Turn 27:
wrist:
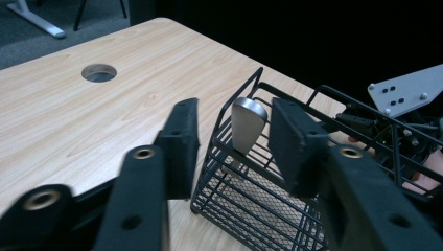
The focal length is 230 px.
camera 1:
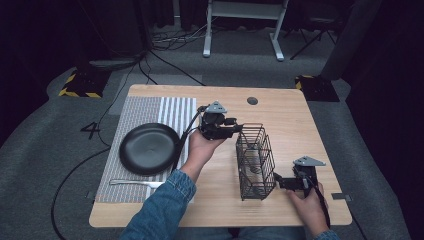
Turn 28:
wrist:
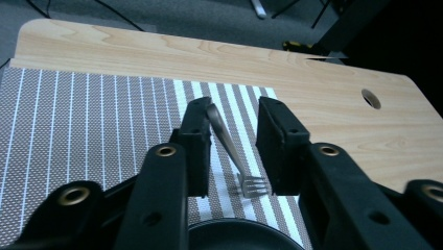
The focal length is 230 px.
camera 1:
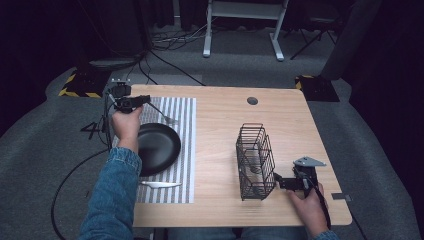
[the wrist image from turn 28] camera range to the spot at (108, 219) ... 6.3 centimeters
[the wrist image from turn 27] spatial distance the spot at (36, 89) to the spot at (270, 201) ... 33.8 centimeters
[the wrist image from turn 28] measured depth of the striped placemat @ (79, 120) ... 20.7 centimeters
